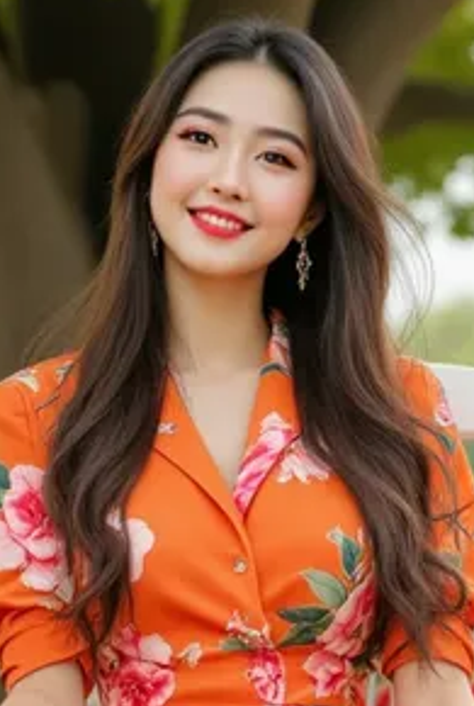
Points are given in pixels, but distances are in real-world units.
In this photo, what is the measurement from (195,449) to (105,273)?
0.29 meters

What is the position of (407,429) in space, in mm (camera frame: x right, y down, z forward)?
(206, 93, 2905)

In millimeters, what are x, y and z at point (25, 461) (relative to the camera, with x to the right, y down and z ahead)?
(-252, 129, 2859)

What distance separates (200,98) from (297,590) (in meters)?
0.61

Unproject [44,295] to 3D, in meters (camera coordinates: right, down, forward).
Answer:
(-0.52, -0.15, 6.46)

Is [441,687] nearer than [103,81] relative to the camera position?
Yes

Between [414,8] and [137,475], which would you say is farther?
[414,8]

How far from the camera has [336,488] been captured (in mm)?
2821

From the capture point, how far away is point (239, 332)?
301 cm

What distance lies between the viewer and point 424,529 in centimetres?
280

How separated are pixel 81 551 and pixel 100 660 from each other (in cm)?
15

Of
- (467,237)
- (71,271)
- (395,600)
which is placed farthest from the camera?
(467,237)

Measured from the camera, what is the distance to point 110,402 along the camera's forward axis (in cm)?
286

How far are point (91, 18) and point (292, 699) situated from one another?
14.8ft

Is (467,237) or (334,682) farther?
(467,237)

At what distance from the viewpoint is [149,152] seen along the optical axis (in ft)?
9.74

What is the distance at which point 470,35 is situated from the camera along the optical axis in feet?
30.3

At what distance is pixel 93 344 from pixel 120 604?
0.38 meters

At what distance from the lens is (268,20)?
298cm

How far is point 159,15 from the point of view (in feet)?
23.3

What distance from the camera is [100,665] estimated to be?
279 centimetres

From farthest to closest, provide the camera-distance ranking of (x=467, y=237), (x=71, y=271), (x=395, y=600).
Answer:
(x=467, y=237)
(x=71, y=271)
(x=395, y=600)

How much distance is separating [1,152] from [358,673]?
3.72 m
